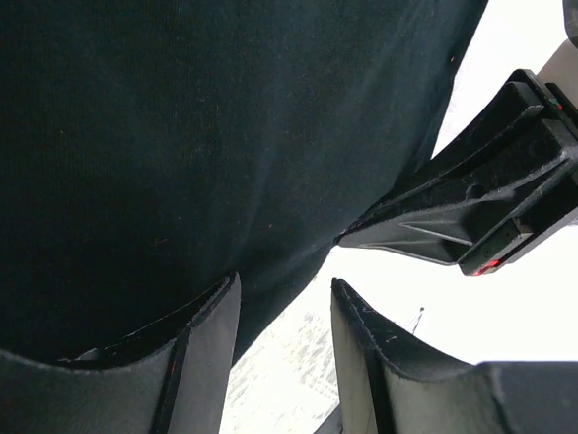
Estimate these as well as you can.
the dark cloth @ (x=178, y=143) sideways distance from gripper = 30 millimeters to the left.
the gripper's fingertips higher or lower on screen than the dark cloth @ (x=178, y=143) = Lower.
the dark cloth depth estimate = 116 millimeters.
